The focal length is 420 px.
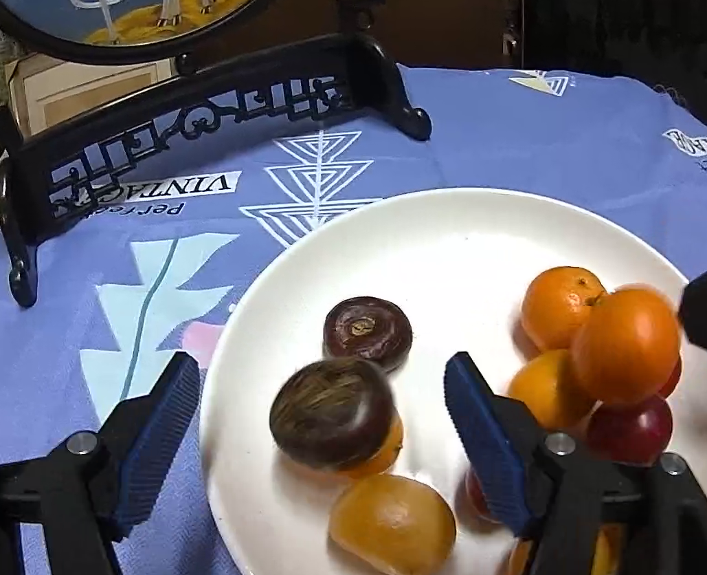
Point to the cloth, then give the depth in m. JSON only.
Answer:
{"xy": [531, 145], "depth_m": 0.359}

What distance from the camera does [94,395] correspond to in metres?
0.200

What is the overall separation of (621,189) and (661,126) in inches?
7.18

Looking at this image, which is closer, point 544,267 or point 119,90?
point 544,267

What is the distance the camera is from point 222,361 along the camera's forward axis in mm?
172

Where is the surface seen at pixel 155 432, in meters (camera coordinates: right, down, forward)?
(-0.044, 0.034, 0.084)

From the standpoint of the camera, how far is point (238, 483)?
0.140 metres

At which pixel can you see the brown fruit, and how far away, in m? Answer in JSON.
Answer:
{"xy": [334, 423], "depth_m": 0.125}

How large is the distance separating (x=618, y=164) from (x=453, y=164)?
0.166 metres

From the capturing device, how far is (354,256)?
23.3 cm

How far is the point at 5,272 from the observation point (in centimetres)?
27.7

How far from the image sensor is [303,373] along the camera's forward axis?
0.451 ft

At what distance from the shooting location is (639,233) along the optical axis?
0.868ft

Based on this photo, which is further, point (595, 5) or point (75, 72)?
point (75, 72)

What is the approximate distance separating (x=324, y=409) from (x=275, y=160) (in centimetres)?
28.7

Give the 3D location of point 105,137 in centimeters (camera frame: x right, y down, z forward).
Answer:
(-20.3, -12.1, 28.7)

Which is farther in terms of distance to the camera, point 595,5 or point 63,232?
point 595,5

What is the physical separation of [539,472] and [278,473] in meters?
0.115

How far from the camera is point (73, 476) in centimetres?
6.0
